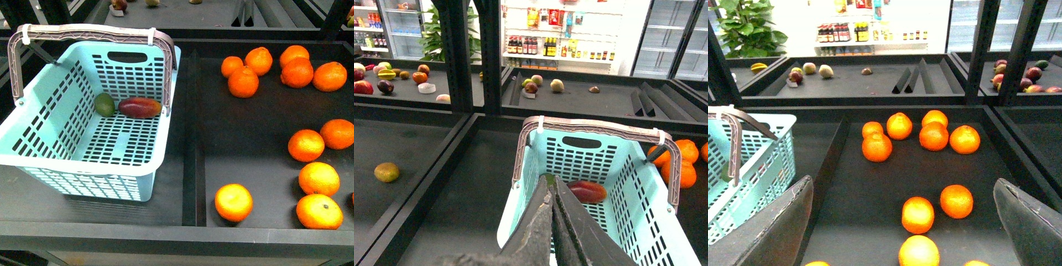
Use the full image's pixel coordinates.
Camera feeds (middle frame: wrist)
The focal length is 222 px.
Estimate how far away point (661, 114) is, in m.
1.285
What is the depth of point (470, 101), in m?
0.982
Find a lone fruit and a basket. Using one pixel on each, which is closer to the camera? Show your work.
Lone fruit: pixel (386, 172), depth ~ 66.7 cm
Basket: pixel (653, 222), depth ~ 41.3 cm
Comparison: 41.3 < 66.7
Closer to the camera: basket
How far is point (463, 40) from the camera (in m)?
0.848
